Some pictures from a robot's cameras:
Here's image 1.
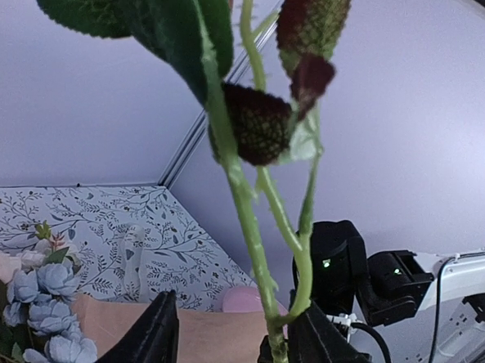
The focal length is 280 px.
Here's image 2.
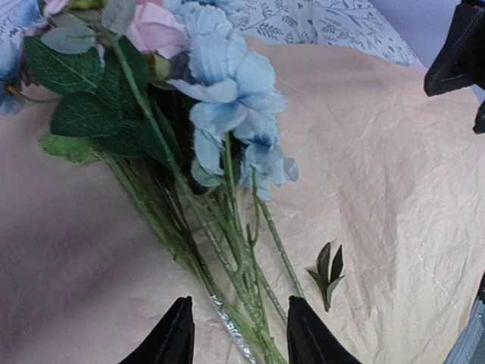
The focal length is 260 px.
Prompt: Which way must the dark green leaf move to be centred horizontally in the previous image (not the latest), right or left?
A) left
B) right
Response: B

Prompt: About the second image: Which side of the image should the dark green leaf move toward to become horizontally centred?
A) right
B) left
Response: B

